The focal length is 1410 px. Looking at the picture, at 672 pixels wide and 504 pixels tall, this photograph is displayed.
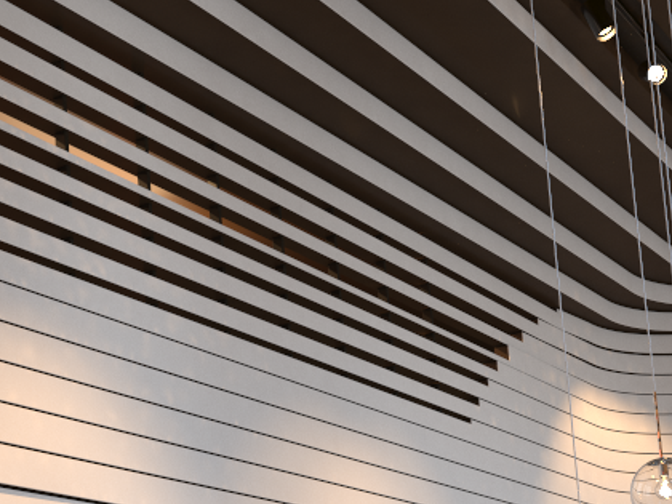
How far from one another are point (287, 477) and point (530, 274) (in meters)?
3.85

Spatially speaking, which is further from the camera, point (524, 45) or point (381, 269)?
point (381, 269)

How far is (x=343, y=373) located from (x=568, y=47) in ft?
8.25

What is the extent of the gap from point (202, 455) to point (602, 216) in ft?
15.9

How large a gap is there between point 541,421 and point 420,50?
347 cm

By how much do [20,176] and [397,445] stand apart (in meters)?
3.28

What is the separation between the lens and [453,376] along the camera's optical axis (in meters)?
9.74

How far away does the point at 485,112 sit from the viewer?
932cm

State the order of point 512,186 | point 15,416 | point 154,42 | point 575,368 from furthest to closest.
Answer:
point 575,368 → point 512,186 → point 154,42 → point 15,416

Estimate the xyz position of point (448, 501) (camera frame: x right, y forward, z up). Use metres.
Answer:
(0.75, 9.24, -1.64)

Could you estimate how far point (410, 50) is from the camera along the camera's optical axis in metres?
8.58

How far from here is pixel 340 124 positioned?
8749mm

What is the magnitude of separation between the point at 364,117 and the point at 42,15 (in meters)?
2.28

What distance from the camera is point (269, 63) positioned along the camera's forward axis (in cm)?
801

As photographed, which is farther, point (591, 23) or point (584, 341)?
point (584, 341)

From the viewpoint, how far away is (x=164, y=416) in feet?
22.6

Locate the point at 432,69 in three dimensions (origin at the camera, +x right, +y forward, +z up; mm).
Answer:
(583, 8783, 1066)

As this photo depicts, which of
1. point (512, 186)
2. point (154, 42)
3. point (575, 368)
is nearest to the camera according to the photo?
point (154, 42)

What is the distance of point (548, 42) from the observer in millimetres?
8916

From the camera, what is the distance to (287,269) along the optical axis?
8400mm

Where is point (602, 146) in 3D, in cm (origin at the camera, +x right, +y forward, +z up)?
(187, 1016, 72)

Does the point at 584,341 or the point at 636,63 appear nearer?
the point at 636,63

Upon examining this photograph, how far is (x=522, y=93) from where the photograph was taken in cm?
933
